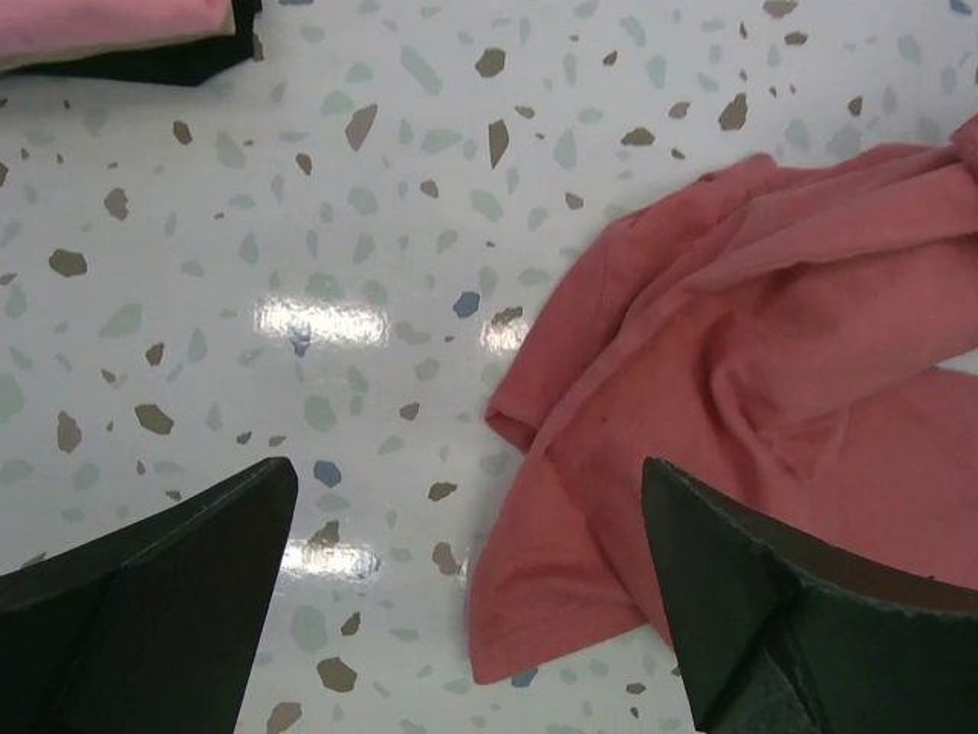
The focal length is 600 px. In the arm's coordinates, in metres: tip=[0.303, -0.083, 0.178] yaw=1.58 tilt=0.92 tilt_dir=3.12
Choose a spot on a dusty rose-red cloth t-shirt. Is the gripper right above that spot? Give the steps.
Dusty rose-red cloth t-shirt: at (766, 384)
Spot straight below the gripper: (461, 444)
Gap right in the picture ≈ 0.133 m
Gap up in the picture ≈ 0.030 m
Picture right, in the arm's axes = (cos(yaw), sin(yaw)) = (cos(1.58), sin(1.58)) = (-0.009, 1.000)
Picture up, in the arm's axes = (-sin(yaw), cos(yaw)) = (-1.000, -0.009)
Move = gap right * picture right + gap up * picture up = 0.133 * (-0.009, 1.000) + 0.030 * (-1.000, -0.009) = (-0.031, 0.133) m
Goal = tip + move = (0.303, -0.083) + (-0.031, 0.133) = (0.272, 0.050) m
Length of the move = sqrt((-0.031)^2 + 0.133^2) = 0.137 m
Lined up (within 0.02 m)? 0.137 >= 0.02, so no
